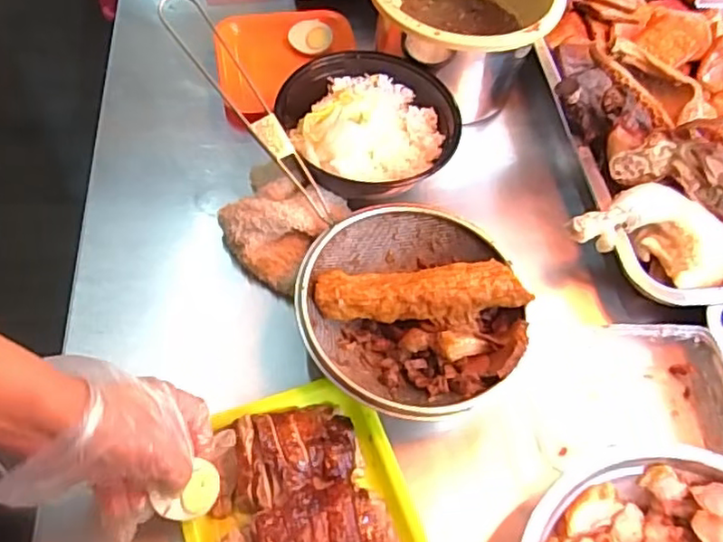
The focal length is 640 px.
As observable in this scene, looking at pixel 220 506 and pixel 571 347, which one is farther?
pixel 571 347

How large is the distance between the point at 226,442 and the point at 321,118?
0.309 meters

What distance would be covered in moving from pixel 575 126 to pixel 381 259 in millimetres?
242

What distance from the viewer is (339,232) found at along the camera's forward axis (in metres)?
0.536

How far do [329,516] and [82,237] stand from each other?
0.328m

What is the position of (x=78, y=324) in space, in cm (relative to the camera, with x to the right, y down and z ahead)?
(-23.9, 4.5, 53.3)

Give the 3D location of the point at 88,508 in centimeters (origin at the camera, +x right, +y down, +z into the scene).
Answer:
(-22.1, 19.1, 52.0)

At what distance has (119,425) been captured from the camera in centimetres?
35.8

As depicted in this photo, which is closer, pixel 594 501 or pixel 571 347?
pixel 594 501

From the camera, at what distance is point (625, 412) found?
1.786ft

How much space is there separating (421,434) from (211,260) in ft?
0.765

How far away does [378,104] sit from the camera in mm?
624

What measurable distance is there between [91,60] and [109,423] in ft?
5.987

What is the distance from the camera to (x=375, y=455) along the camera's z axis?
0.488 metres

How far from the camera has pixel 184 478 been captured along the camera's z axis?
392 millimetres

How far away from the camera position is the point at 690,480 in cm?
46.8

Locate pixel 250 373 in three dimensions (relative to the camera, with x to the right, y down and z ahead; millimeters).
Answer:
(-90, 82, 519)

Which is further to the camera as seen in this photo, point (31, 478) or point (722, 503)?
point (722, 503)

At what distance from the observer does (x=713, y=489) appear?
462mm

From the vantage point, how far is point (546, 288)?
2.054 ft

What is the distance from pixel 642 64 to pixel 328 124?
1.065ft

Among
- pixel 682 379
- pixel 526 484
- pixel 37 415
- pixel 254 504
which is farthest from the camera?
pixel 682 379

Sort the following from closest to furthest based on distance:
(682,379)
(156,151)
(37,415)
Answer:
(37,415) < (682,379) < (156,151)
